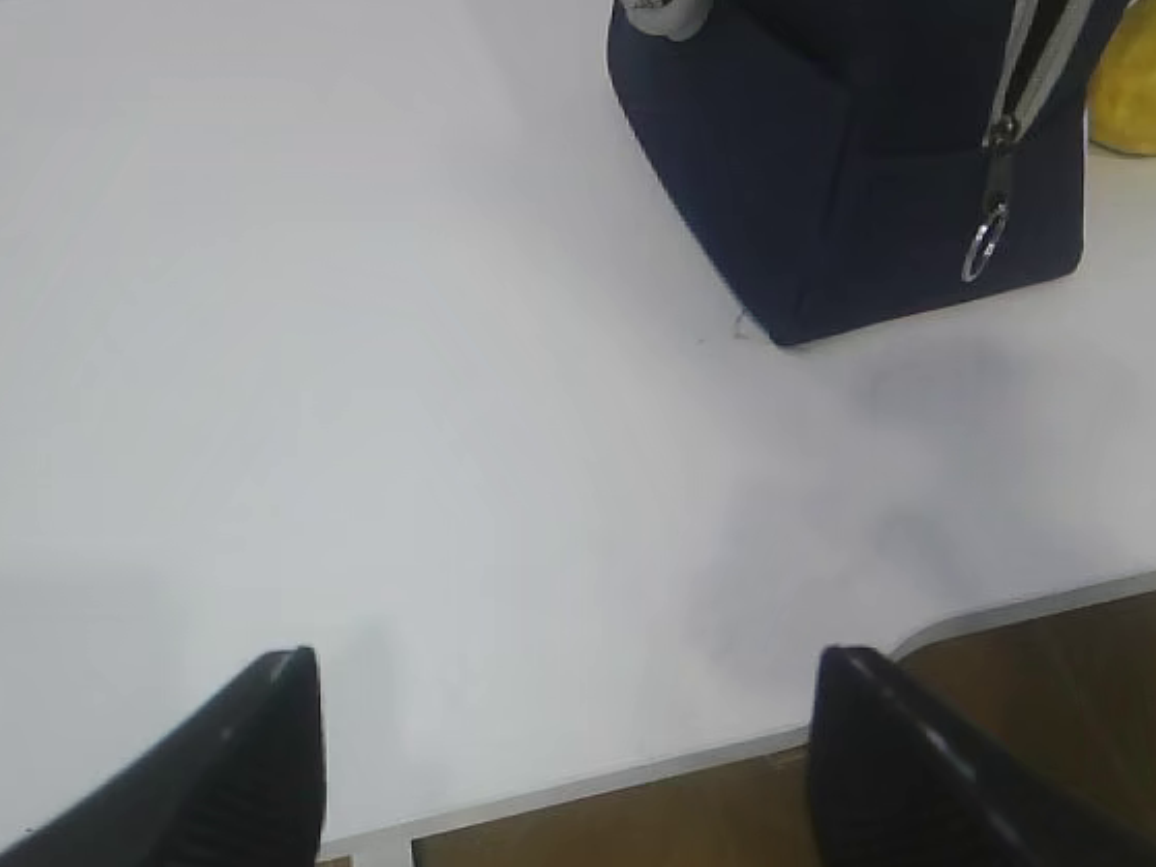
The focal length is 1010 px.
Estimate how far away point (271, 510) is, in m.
0.41
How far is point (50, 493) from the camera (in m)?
0.43
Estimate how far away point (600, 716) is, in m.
0.35
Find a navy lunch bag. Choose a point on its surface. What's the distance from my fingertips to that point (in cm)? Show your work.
Where the fingertips would meet: at (565, 723), depth ≈ 12.0 cm
Navy lunch bag: at (857, 160), depth ≈ 34.8 cm
Forward = object depth − fingertip depth = 34.8 − 12.0 = 22.8 cm
Right of the fingertips ≈ 10.3 cm
Down from the fingertips ≈ -13.2 cm
Distance = √(forward² + right² + down²) = √(22.8² + 10.3² + (-13.2)²) = 28.3 cm
